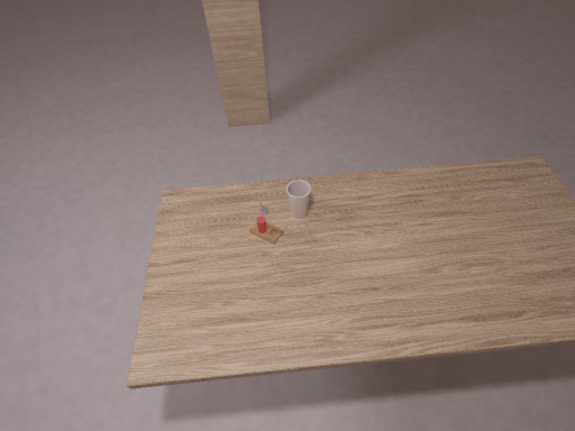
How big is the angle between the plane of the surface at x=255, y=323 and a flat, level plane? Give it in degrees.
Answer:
0 deg.
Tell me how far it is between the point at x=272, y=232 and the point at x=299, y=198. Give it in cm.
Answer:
14 cm.
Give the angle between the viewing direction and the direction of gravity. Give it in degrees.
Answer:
39 deg.
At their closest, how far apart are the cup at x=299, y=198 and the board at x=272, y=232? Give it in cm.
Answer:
6 cm.
